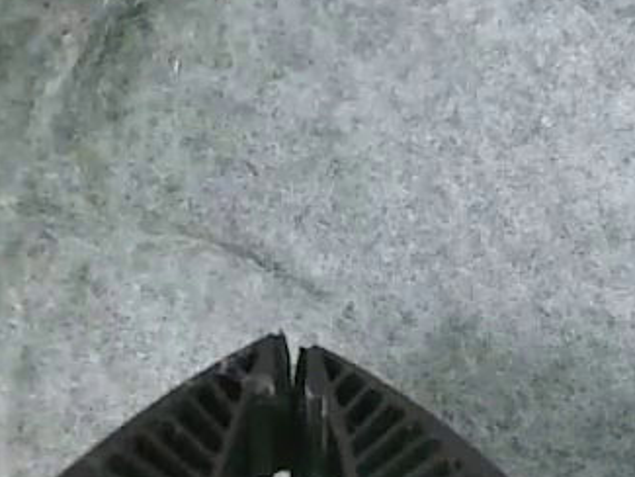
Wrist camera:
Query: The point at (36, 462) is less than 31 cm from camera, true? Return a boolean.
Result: true
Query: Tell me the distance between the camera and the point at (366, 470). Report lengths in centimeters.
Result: 10.5
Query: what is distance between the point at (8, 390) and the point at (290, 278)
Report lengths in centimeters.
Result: 5.5
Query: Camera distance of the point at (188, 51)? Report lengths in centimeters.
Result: 18.4
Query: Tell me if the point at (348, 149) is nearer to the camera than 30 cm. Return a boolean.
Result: true
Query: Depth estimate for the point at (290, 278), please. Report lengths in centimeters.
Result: 16.8
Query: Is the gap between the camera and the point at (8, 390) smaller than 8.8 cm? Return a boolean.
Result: false
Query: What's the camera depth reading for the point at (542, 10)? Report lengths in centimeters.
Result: 18.0
